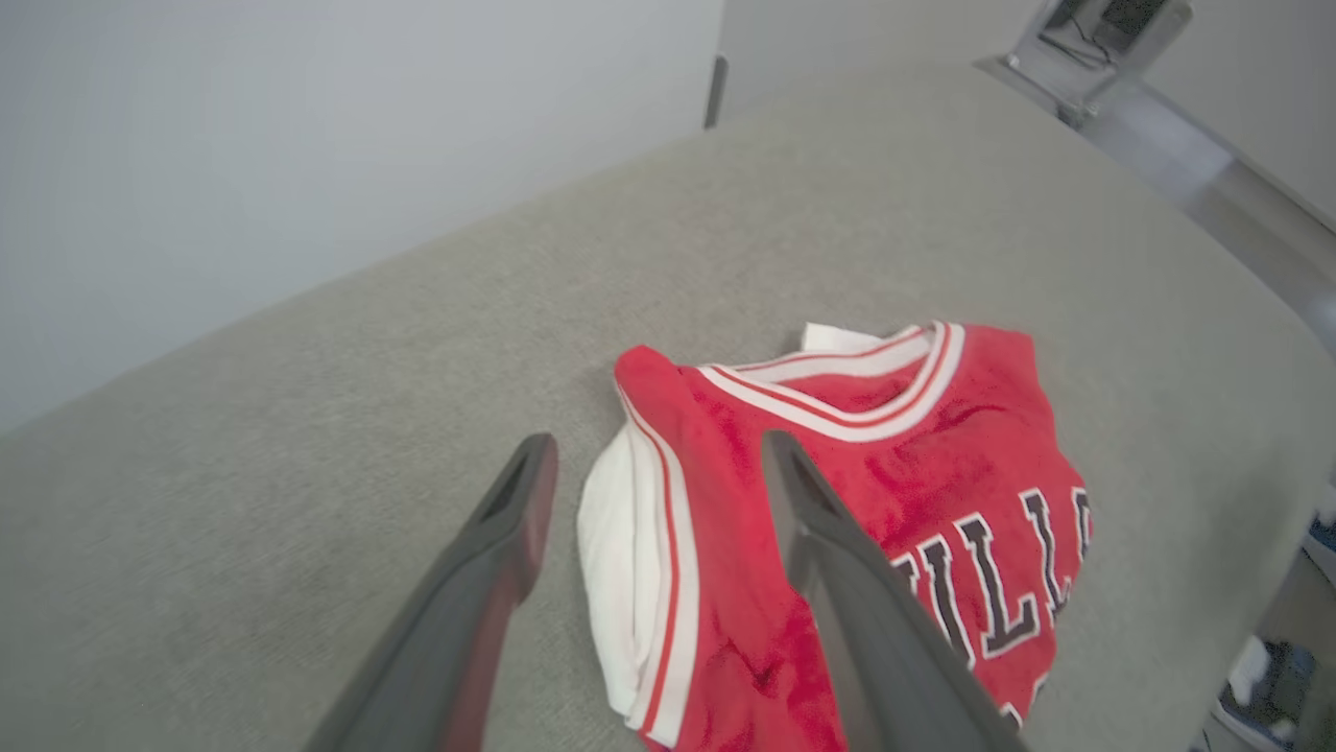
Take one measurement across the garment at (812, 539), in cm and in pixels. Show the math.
Physical size ~ 22.3 cm
Edges: (582, 566), (1088, 507)
Apparent size = sqrt((1088 - 582)**2 + (566 - 507)**2) = 509 px
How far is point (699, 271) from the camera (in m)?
0.33
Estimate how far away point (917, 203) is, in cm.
39.7
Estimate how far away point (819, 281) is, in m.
0.34
